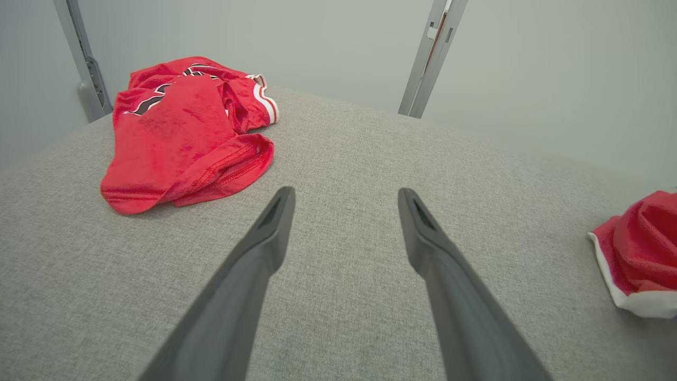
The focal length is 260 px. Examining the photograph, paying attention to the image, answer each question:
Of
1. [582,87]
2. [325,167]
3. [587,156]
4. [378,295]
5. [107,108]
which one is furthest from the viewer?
[107,108]

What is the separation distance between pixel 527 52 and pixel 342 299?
805 millimetres

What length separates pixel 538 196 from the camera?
0.999 feet

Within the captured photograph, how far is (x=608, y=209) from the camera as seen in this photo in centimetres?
31.5

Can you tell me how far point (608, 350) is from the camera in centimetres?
17.7

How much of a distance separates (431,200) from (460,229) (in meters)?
0.040

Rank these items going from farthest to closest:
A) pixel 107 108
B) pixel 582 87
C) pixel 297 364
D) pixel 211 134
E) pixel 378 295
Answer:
pixel 107 108 > pixel 582 87 > pixel 211 134 > pixel 378 295 > pixel 297 364

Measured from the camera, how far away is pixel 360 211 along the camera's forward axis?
238 mm

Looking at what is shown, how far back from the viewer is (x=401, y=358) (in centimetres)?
15.9

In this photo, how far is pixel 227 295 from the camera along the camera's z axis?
0.064 metres

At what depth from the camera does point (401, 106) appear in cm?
78.3

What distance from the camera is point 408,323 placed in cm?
17.3

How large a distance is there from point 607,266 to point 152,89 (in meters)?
0.535

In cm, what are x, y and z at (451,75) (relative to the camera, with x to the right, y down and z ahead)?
(31.7, -29.7, 71.5)

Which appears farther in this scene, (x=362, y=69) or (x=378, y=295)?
(x=362, y=69)

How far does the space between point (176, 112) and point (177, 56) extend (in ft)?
2.388

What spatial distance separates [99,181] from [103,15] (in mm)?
847

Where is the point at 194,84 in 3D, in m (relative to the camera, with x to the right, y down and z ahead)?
(-0.139, -0.094, 0.247)

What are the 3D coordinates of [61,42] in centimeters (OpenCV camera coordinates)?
(-62.3, -31.5, 54.1)

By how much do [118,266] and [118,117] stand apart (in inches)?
7.63

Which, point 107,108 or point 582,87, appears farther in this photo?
point 107,108

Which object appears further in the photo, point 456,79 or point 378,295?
point 456,79

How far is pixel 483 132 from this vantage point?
797 millimetres
